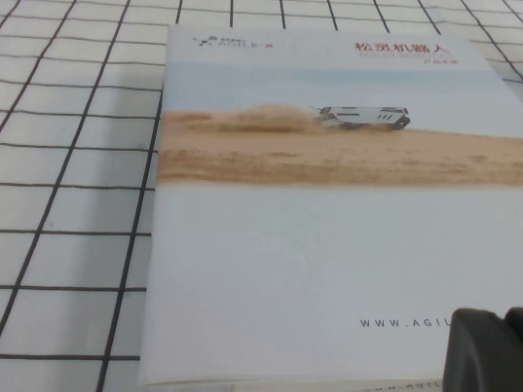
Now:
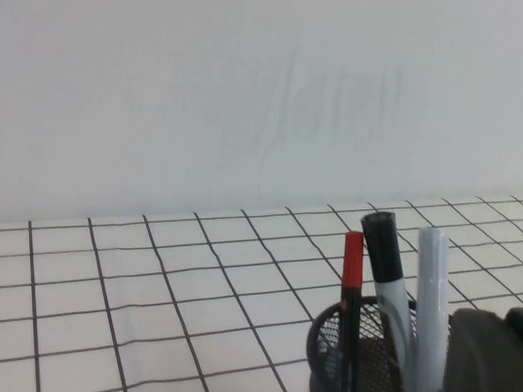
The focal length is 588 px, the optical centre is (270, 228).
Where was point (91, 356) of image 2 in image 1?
[415, 26]
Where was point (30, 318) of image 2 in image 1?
[370, 5]
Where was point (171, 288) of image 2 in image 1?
[465, 3]
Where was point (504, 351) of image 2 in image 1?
on the gripper
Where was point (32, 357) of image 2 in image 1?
[377, 22]
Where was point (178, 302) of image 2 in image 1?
[471, 11]
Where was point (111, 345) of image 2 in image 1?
[428, 23]
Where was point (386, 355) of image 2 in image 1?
out of view
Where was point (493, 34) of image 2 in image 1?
out of view
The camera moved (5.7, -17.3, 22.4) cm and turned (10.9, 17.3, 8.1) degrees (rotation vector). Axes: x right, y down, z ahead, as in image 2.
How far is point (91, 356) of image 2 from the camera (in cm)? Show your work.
Match in image 1: (415, 26)
Lens distortion: small
With the camera's turn undone = (415, 26) rotated by (-10.9, -17.3, -8.1) degrees = (212, 143)
Disparity in y = 143 − 356 = -213 px
Pixels from centre = 143 − 228 = -85 px
Depth = (focal length × move down − pixels from centre × move ahead) ÷ disparity = (588 × (-17.3) − (-85) × 22.4) ÷ (-213) = (-10172.4 − (-1904)) ÷ (-213) = -8268.4 ÷ (-213) = 38.8 cm
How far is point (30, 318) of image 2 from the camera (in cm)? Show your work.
Match in image 1: (370, 5)
Lens distortion: small
With the camera's turn undone = (370, 5) rotated by (-10.9, -17.3, -8.1) degrees = (167, 127)
Disparity in y = 127 − 318 = -191 px
Pixels from centre = 127 − 228 = -101 px
Depth = (focal length × move down − pixels from centre × move ahead) ÷ disparity = (588 × (-17.3) − (-101) × 22.4) ÷ (-191) = (-10172.4 − (-2262.4)) ÷ (-191) = -7910 ÷ (-191) = 41.4 cm
